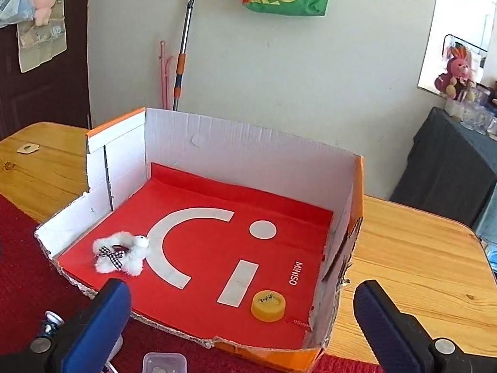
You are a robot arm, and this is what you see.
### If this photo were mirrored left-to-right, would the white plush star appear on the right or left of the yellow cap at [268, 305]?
right

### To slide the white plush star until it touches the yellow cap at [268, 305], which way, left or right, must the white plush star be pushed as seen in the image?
right

